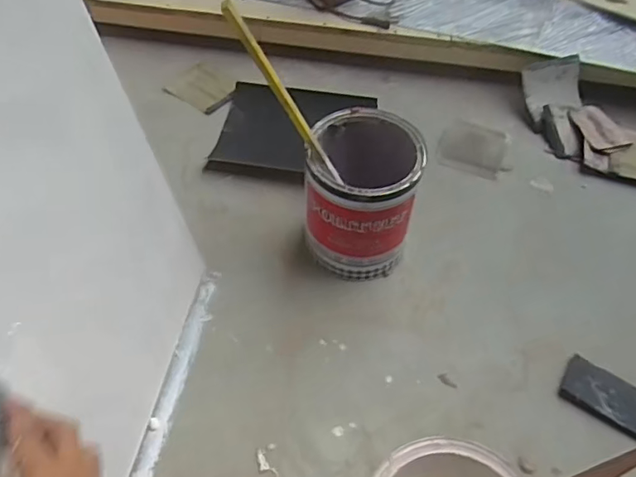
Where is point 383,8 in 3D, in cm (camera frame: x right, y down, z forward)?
(12.6, -44.6, 107.6)

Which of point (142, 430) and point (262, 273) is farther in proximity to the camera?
point (262, 273)

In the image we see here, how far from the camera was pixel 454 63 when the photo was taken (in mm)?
1050

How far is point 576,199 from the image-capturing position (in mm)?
927

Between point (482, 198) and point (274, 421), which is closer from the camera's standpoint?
point (274, 421)

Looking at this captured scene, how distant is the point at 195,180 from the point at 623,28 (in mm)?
843

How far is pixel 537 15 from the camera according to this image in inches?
41.67

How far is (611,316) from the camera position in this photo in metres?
0.840

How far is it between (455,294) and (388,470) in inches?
14.74

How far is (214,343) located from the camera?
783mm

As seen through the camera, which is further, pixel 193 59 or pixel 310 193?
pixel 193 59

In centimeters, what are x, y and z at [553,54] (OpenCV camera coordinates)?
(43.9, -34.3, 103.2)

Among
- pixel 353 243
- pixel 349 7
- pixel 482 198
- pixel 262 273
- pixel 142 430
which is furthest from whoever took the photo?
pixel 349 7

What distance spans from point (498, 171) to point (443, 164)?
9.5cm

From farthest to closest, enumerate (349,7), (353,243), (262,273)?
(349,7), (262,273), (353,243)

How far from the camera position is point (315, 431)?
28.14 inches

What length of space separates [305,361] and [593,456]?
0.379 meters

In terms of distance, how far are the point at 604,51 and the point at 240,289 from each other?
78.6cm

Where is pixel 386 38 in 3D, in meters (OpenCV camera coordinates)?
(0.130, -0.380, 1.053)

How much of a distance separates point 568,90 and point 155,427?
2.979ft

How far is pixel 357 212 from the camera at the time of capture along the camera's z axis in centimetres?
71.9

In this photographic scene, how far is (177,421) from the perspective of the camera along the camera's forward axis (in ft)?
2.355

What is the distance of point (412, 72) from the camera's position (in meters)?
1.075
